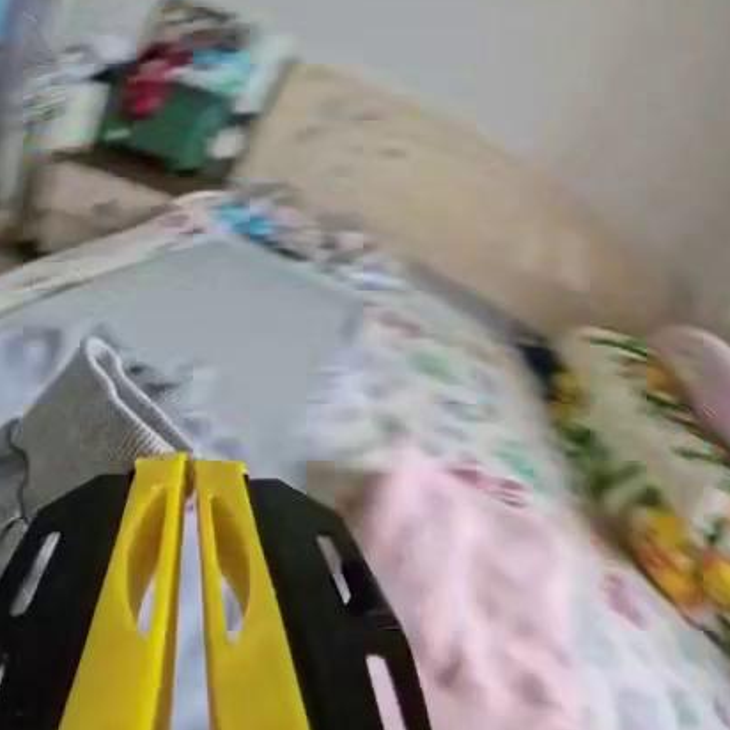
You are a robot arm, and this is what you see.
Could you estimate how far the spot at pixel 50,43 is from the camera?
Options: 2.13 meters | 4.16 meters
2.13 meters
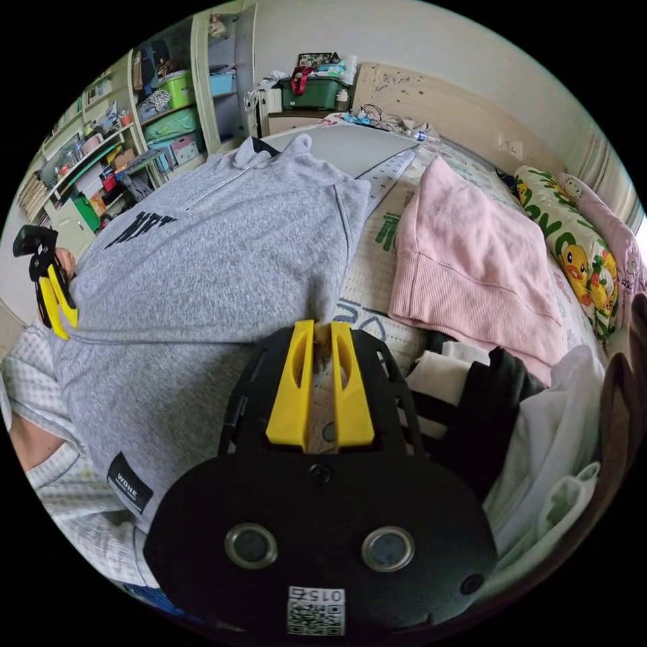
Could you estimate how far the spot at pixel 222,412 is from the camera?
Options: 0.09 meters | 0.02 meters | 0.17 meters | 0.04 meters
0.17 meters
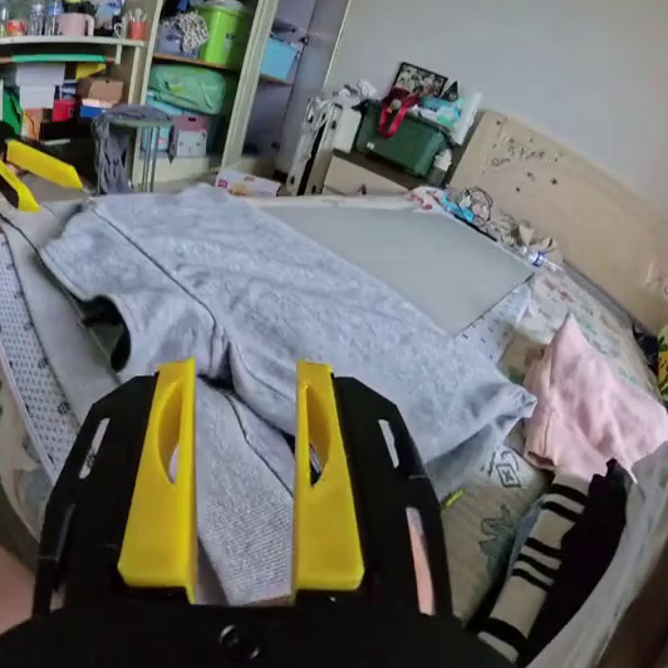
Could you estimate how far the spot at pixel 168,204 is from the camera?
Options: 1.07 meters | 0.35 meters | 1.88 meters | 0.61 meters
0.61 meters
